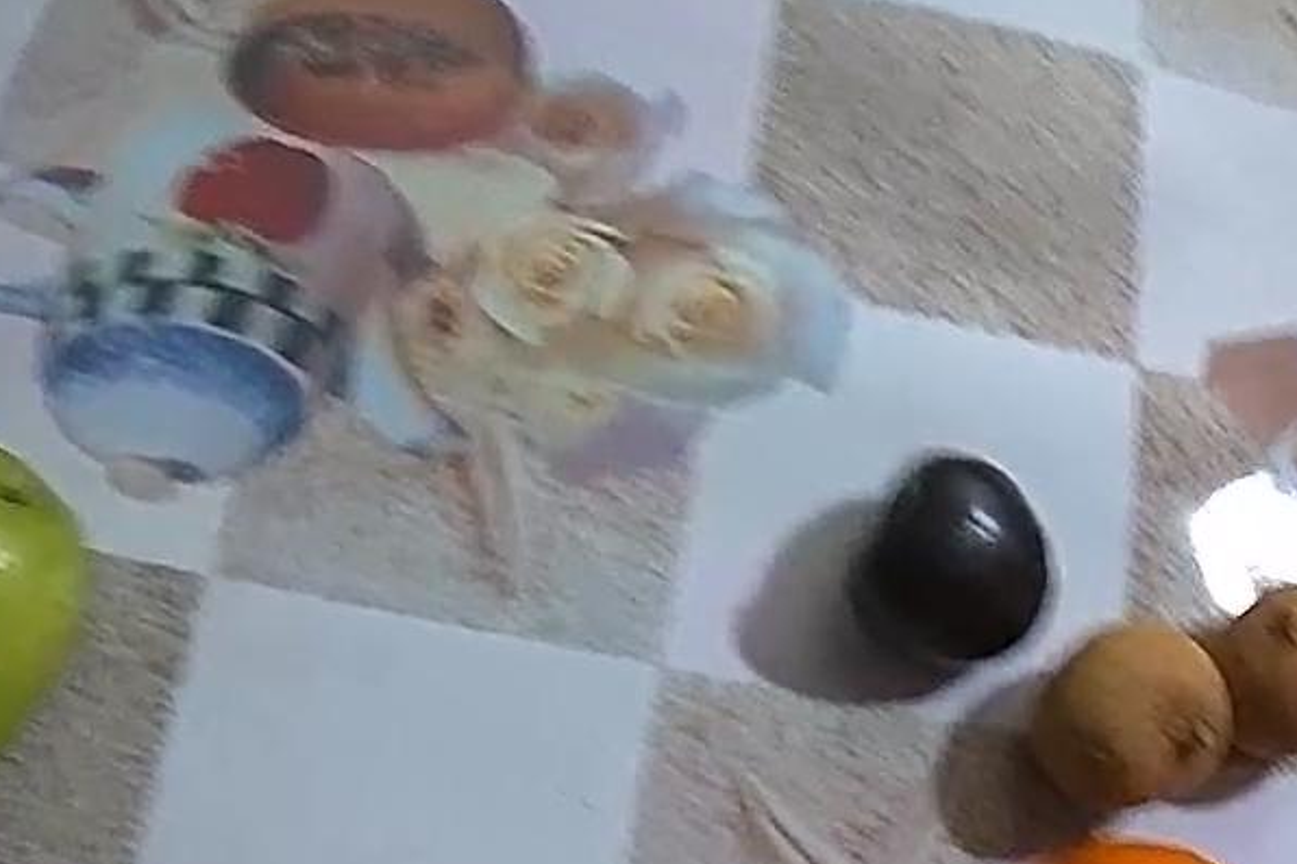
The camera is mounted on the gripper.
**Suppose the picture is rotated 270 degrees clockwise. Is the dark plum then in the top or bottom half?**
Top.

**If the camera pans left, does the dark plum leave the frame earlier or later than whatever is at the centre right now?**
Earlier.

